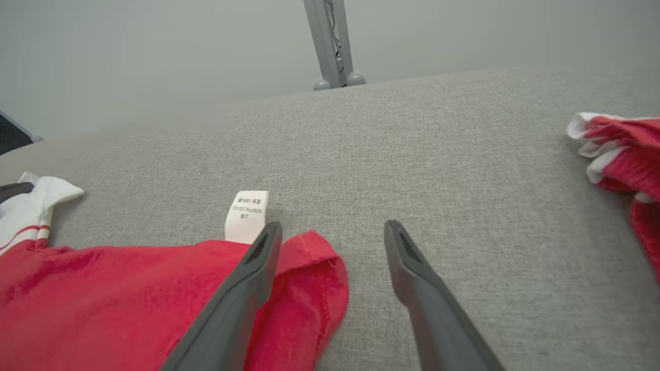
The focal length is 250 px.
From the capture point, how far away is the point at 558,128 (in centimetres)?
16.9

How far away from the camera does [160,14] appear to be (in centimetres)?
47.4

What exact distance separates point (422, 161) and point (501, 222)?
62 millimetres

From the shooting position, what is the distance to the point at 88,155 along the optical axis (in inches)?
11.41

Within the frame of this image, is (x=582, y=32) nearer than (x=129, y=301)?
No

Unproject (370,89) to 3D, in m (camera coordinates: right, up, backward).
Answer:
(0.042, 0.117, -0.255)

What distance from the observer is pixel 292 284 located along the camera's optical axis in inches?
4.74

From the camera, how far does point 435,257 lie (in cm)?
12.8

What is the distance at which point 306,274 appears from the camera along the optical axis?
12.0cm

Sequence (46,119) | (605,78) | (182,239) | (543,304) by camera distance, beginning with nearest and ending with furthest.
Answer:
1. (543,304)
2. (182,239)
3. (605,78)
4. (46,119)

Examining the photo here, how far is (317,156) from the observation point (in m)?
0.195

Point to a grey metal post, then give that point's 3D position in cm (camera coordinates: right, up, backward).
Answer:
[330, 40], at (0.3, 32.3, -49.3)

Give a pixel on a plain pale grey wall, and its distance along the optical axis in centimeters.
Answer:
(154, 51), 53.2 centimeters

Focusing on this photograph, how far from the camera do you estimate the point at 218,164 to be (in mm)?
213

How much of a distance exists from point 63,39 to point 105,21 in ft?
0.445

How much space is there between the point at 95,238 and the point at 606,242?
0.319m

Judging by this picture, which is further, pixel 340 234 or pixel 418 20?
pixel 418 20

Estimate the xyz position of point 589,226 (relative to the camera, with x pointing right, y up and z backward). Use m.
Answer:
(0.132, -0.011, -0.123)

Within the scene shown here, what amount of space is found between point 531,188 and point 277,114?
216mm
